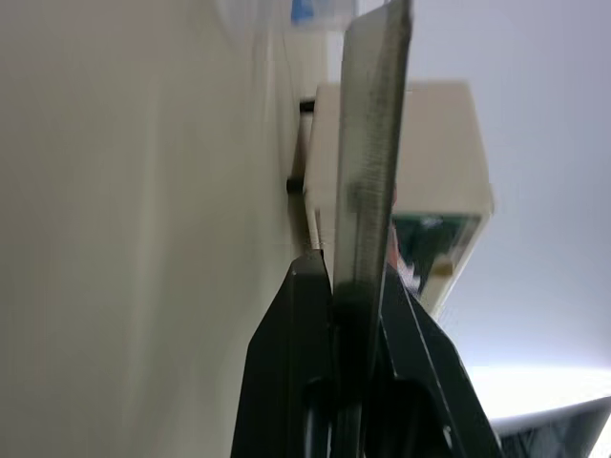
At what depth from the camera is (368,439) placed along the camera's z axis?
0.06 m

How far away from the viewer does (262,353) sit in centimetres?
6.2

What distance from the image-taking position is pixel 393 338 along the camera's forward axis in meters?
0.06

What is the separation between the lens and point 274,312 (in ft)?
0.23

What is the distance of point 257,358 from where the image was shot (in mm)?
61

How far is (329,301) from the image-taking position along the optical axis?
0.07 metres
